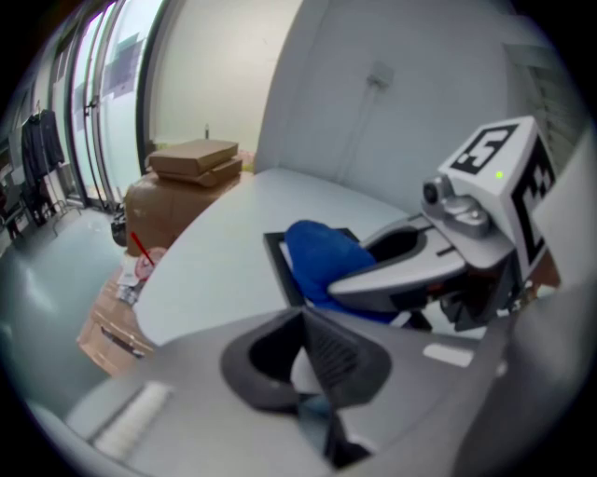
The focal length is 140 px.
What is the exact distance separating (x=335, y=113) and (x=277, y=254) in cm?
56.8

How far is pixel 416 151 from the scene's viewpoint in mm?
454

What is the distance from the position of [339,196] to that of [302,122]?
31.7 cm

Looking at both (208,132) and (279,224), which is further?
(208,132)

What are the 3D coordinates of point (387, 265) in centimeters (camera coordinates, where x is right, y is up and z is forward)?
(5.9, -1.9, 8.4)

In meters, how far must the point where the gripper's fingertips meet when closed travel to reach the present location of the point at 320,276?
0.024

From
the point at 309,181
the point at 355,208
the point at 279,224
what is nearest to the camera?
the point at 279,224

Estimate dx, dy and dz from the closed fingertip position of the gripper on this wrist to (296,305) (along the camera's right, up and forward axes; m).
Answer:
(-0.011, -0.005, 0.005)

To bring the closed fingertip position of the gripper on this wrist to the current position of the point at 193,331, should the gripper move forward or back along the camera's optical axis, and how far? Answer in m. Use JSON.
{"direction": "back", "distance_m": 0.028}

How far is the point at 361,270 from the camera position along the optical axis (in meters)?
0.099

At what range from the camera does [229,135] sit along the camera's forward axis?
66.6cm

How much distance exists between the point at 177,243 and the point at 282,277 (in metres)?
0.133

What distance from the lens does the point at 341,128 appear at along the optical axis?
1.452 ft

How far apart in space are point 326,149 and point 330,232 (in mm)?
510

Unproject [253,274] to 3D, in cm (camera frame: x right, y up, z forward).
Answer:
(-4.7, -3.8, 13.9)

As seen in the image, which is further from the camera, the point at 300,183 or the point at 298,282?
the point at 300,183

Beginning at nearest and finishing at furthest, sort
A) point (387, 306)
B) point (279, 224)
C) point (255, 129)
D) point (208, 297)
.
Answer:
point (387, 306) → point (208, 297) → point (279, 224) → point (255, 129)

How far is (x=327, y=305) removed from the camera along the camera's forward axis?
4.51 inches

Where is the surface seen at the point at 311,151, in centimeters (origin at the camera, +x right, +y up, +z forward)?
(4.7, 34.1, 50.0)

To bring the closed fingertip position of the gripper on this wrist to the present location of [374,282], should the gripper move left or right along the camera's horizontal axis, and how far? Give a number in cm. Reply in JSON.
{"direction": "right", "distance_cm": 4.0}

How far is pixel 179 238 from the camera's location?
0.474 ft

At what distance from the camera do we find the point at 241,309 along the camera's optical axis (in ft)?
0.354

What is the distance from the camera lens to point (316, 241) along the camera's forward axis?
12.3 centimetres

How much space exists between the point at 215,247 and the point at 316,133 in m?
0.537

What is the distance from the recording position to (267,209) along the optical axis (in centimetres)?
24.7

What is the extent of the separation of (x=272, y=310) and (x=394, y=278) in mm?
98

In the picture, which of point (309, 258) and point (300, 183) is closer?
point (309, 258)
